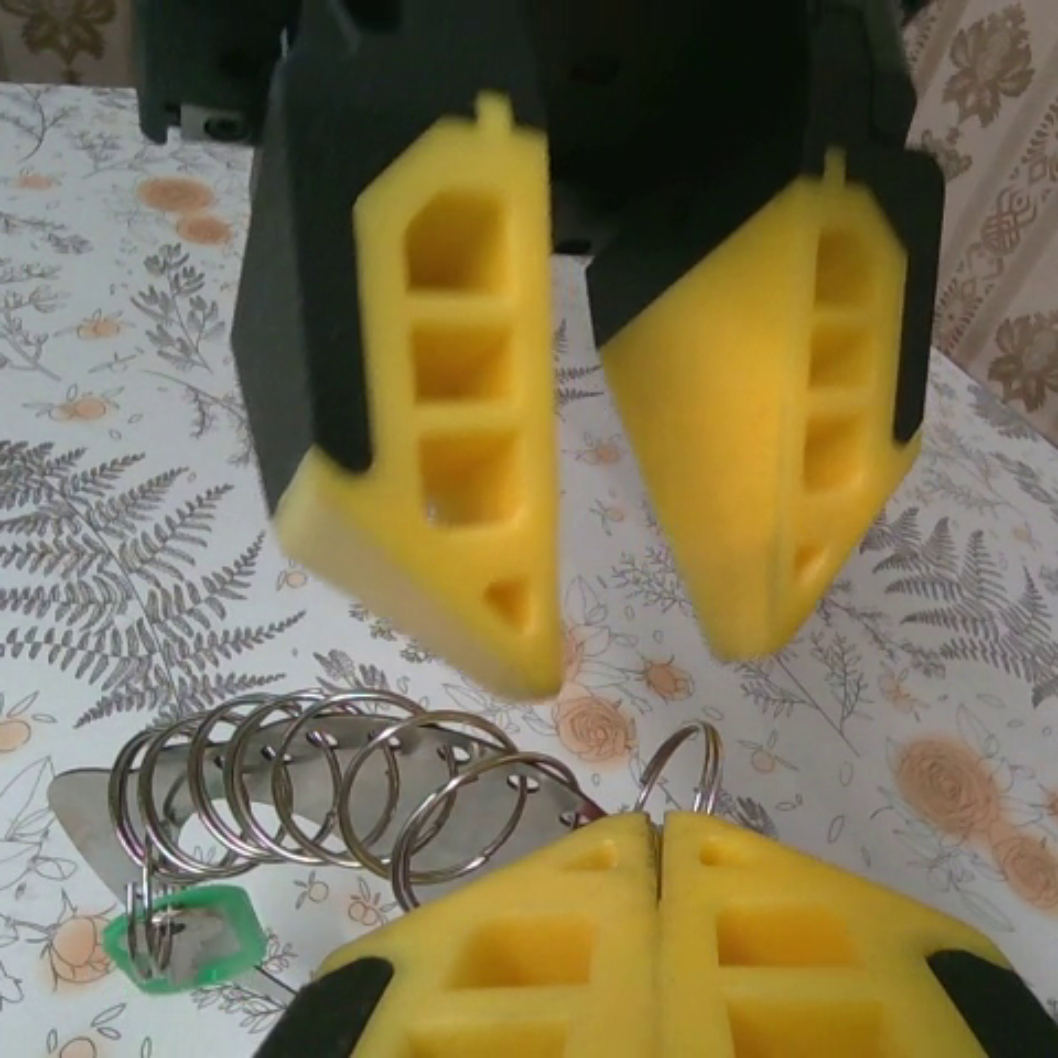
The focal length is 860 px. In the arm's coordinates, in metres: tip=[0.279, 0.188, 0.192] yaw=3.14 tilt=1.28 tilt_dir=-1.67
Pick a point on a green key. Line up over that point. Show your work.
Green key: pixel (210, 946)
Going straight down, the gripper lands: below the picture
Error right in the picture ≈ -0.067 m
Error up in the picture ≈ 0.039 m
Picture right, in the arm's axes = (cos(yaw), sin(yaw)) = (cos(3.14), sin(3.14)) = (-1.000, 0.002)
Picture up, in the arm's axes = (-sin(yaw), cos(yaw)) = (-0.002, -1.000)
Move = error right × picture right + error up × picture up = -0.067 × (-1.000, 0.002) + 0.039 × (-0.002, -1.000) = (0.067, -0.039) m
Target = tip + move = (0.279, 0.188) + (0.067, -0.039) = (0.346, 0.149) m
Distance to move = √(0.067² + (-0.039)²) = 0.078 m
Lined up before the move (within 0.02 m)? 0.078 ≥ 0.02, so no
